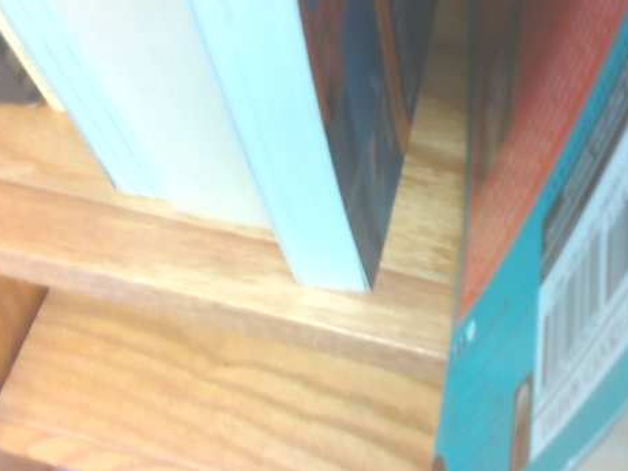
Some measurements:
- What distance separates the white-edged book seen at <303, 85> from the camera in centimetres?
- 14.4 centimetres or so.
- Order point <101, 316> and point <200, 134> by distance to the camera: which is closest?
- Point <200, 134> is in front.
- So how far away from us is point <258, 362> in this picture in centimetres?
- Point <258, 362> sits about 55.3 centimetres away.
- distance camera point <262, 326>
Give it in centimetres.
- Close to 21.2 centimetres.
